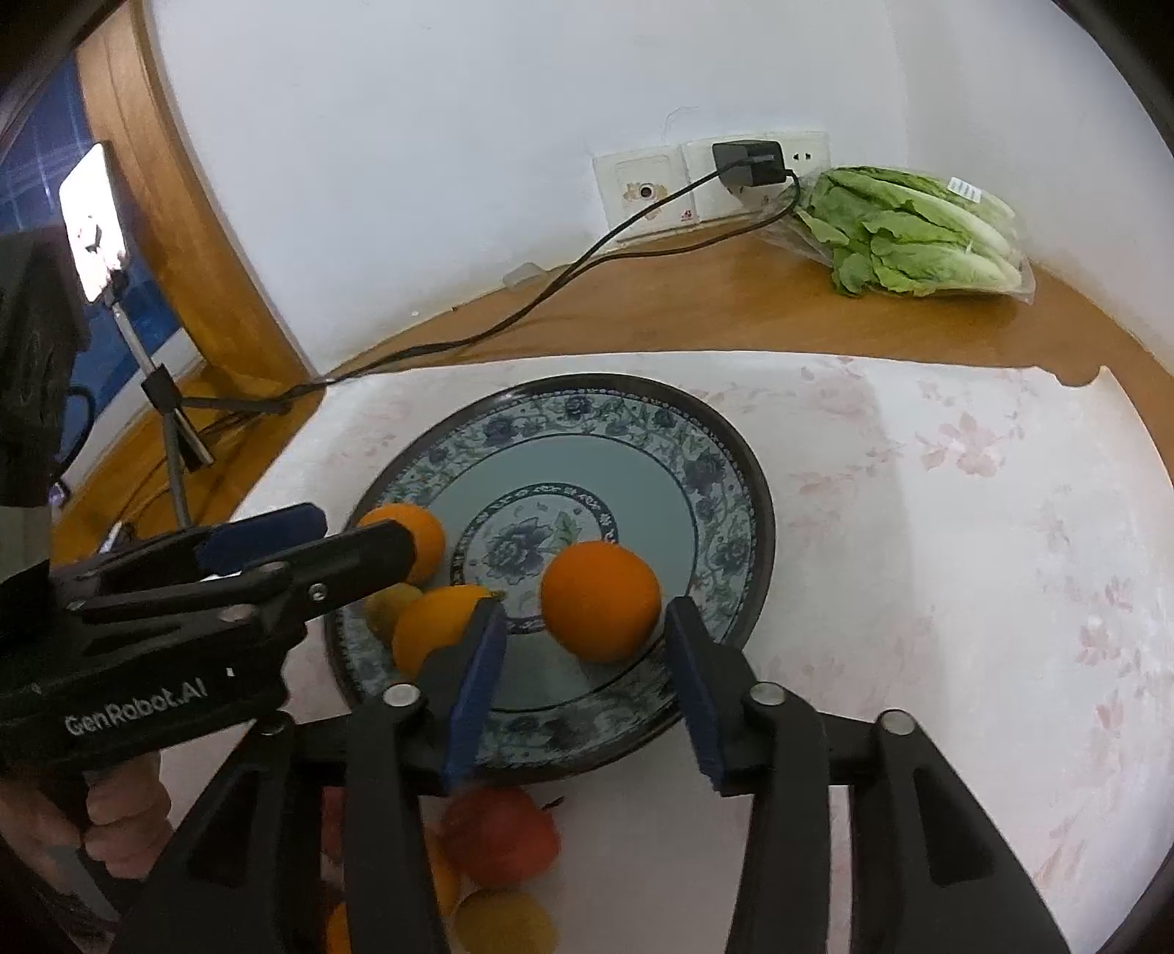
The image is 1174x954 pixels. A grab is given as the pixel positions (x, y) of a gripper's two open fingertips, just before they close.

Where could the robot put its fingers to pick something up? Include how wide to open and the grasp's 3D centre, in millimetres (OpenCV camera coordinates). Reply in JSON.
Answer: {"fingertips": [[522, 655], [691, 578]], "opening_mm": 57, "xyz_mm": [5, 38, 132]}

